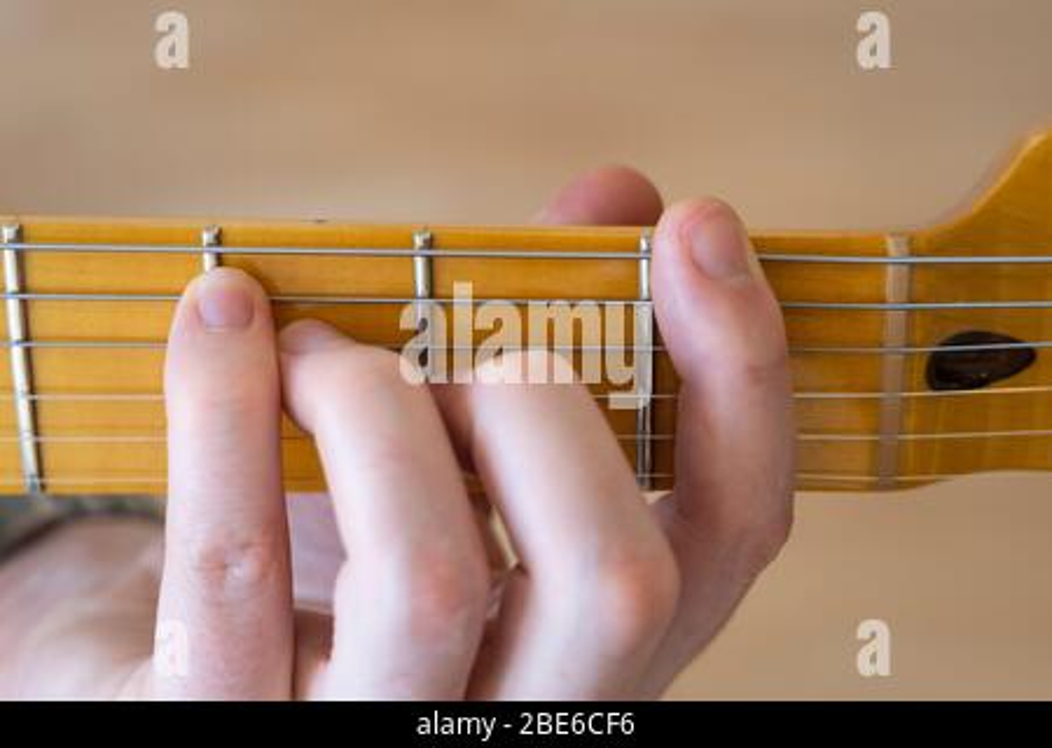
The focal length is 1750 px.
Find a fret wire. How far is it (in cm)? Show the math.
Location: (644, 368)
Edges: (644, 234), (644, 489)
Size in pixels = 489 - 234 = 255 px
Physical size ≈ 4.3 cm
Distance from the camera = focal length × physical size / size in pixels = 1750 × 4.3 / 255 = 29.5 cm
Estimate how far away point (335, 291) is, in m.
0.293
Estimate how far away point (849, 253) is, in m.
0.296
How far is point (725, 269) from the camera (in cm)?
28.1
